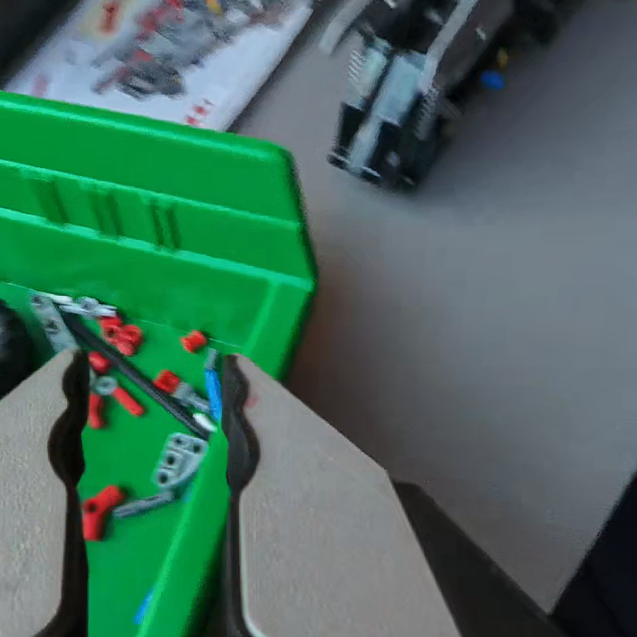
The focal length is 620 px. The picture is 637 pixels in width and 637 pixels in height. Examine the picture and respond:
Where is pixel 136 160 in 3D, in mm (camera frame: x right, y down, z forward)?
(-60, -49, 201)

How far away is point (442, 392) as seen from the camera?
0.881 feet

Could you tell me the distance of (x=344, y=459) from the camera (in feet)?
0.330

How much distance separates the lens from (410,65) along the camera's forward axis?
274 mm

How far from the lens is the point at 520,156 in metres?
0.334

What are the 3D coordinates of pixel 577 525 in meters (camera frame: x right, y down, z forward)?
(0.089, 0.077, 0.246)

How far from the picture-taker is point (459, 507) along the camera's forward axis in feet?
0.802

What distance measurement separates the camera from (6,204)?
23.3cm

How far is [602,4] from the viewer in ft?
1.273

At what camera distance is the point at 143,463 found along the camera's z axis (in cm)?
23.7

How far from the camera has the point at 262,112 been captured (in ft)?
1.125

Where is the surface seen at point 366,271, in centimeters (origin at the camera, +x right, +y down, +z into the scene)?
(1.8, -1.8, 29.7)
